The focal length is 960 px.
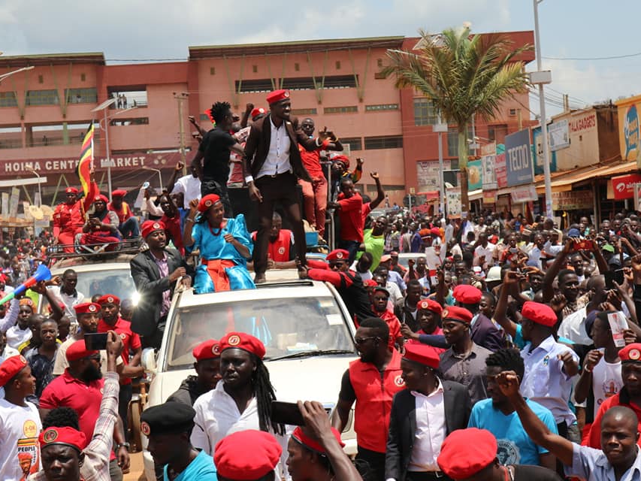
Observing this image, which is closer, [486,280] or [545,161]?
[486,280]

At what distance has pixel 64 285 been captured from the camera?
38.0ft

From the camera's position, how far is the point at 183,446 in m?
4.23

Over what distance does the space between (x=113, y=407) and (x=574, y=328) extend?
4.82 meters

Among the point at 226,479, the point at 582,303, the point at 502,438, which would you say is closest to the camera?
the point at 226,479

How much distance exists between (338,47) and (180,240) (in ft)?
184

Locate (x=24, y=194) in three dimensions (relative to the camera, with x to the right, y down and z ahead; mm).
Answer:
(-20675, -3227, 66647)

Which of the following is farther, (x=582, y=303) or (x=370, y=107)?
(x=370, y=107)

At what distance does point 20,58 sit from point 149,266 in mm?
59954

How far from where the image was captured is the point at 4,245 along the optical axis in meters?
39.3

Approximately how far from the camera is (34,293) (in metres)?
13.5

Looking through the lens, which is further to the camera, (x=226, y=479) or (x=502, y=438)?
(x=502, y=438)

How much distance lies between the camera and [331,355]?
7.47 metres

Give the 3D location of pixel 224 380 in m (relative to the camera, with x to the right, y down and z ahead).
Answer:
(-0.54, 0.79, 5.36)

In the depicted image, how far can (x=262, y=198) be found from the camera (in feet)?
31.9

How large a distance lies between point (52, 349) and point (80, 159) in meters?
9.71

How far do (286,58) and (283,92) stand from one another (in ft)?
188

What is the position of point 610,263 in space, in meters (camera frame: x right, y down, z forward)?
(3.78, 0.30, 12.45)

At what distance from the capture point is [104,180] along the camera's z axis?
65.3 metres

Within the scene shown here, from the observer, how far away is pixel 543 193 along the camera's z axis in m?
33.4

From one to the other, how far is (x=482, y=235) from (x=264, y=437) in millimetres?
16277

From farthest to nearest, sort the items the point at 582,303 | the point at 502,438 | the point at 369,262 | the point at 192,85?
the point at 192,85 → the point at 369,262 → the point at 582,303 → the point at 502,438

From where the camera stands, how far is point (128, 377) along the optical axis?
314 inches
